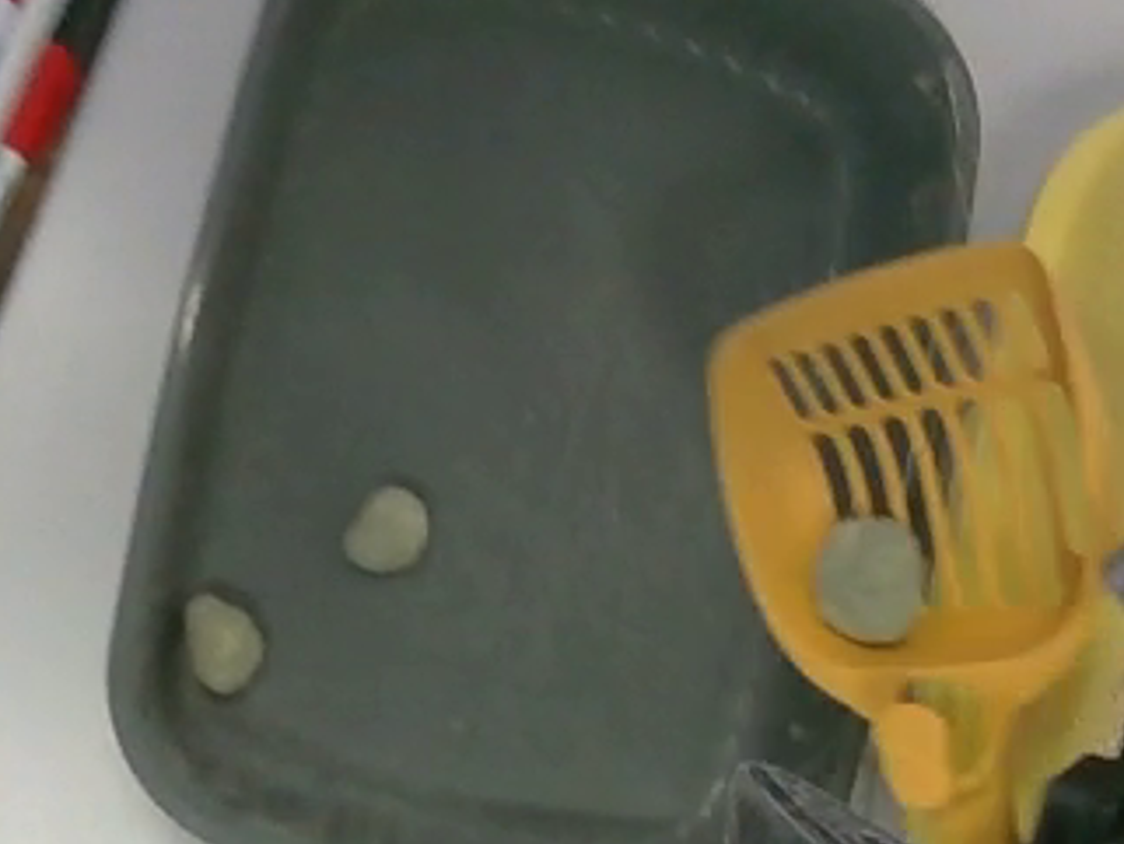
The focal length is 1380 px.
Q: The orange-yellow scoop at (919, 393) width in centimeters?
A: 8.8 centimetres
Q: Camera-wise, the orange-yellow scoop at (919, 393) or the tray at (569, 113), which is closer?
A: the orange-yellow scoop
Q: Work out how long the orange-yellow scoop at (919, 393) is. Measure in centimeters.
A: 15.1 centimetres
